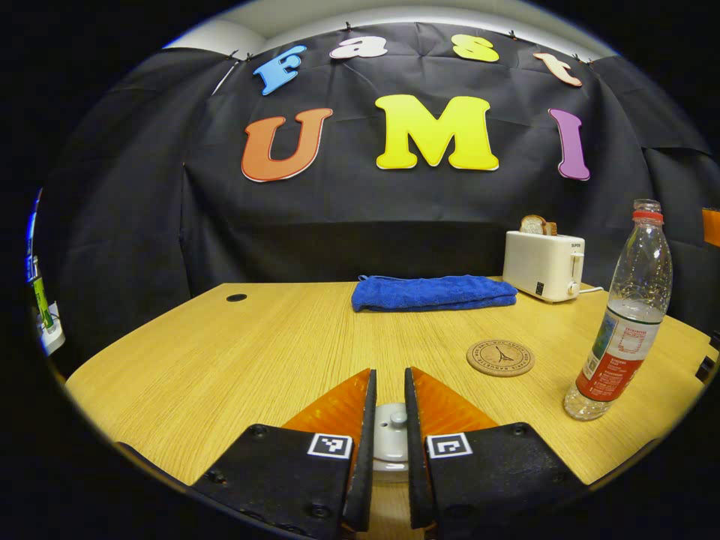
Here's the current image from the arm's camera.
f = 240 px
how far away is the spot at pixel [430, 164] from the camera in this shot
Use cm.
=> 56.4 cm.
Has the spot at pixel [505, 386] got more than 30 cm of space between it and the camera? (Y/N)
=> N.
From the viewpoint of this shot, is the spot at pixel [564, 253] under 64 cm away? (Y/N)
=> Y.
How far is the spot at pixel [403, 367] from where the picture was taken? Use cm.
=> 26.2 cm.
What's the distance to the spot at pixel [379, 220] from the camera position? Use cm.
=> 60.1 cm.
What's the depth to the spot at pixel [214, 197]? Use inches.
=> 25.4 in.
